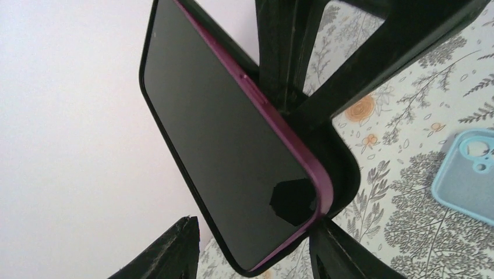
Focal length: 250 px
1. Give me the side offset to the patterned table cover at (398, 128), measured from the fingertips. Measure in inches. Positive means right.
7
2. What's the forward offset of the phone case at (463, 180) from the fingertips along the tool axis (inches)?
5
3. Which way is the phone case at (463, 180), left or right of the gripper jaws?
right
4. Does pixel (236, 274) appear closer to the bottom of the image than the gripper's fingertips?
yes
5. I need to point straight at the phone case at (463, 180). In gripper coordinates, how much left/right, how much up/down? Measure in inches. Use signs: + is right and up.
(7, -2)
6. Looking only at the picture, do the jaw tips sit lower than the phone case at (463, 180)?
yes
